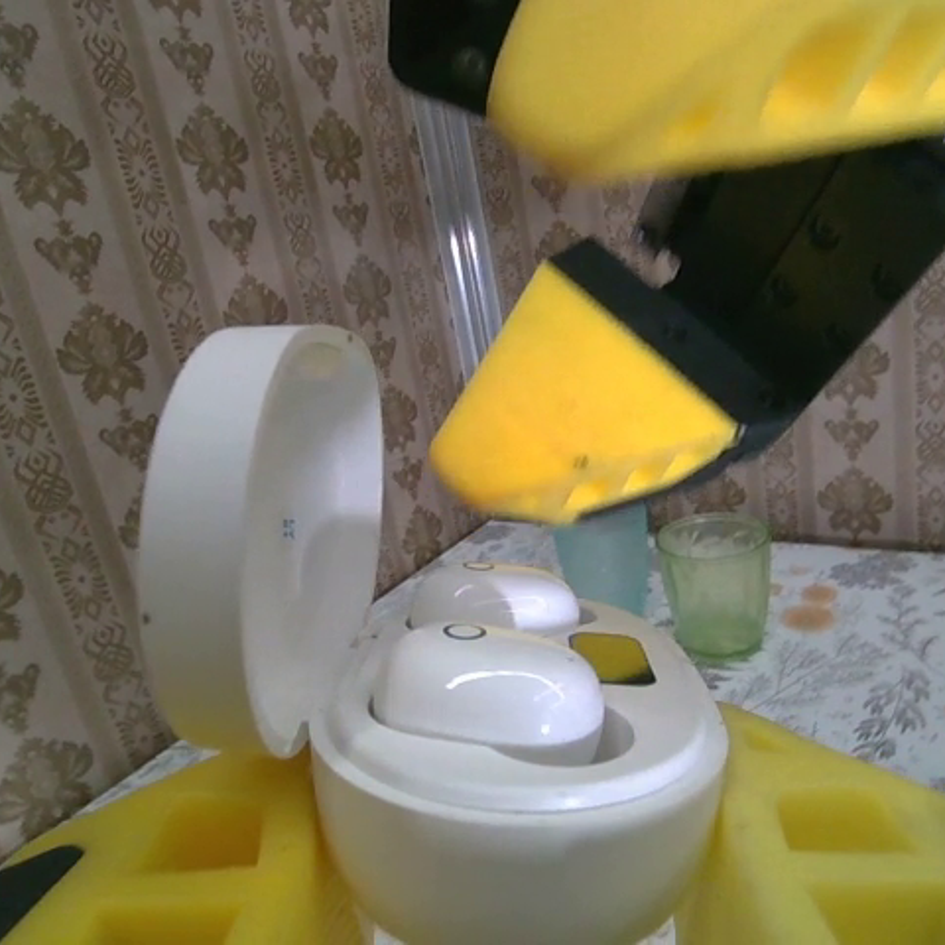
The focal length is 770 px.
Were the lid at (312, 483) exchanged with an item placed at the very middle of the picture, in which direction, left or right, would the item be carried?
left
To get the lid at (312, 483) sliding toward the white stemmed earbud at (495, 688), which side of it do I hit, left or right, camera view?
left
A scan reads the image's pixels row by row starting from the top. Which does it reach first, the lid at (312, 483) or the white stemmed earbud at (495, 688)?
the lid
